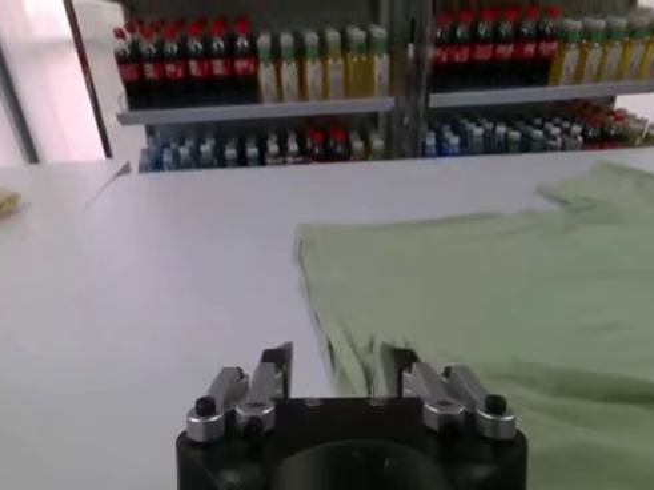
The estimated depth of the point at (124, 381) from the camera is 0.32 m.
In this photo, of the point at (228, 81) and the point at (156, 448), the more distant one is the point at (228, 81).
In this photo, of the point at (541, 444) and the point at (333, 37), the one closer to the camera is the point at (541, 444).
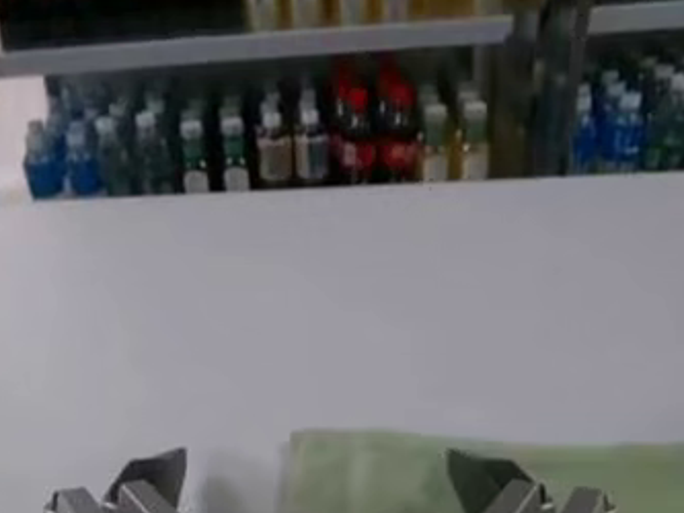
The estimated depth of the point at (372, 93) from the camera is 1.26 m.
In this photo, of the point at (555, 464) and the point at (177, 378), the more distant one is the point at (177, 378).
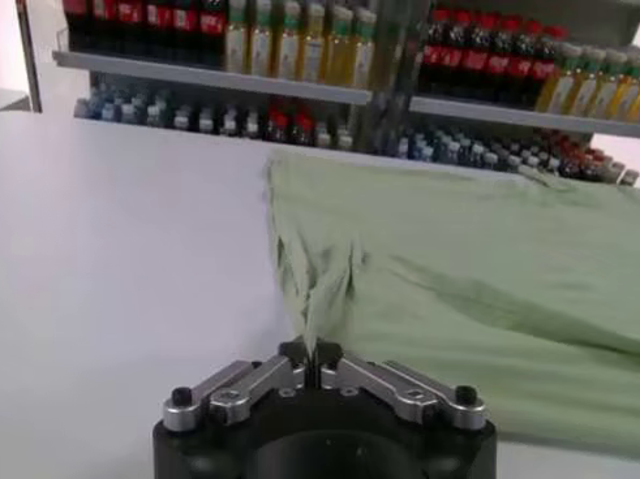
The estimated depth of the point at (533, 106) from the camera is 1.39 m.
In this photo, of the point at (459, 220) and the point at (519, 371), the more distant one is the point at (459, 220).
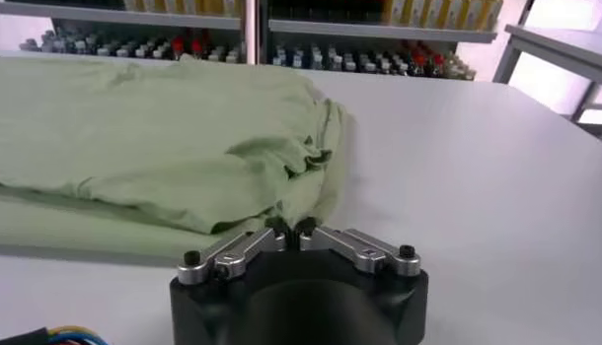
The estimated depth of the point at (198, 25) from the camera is 1.20 m.
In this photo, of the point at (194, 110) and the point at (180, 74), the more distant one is the point at (180, 74).
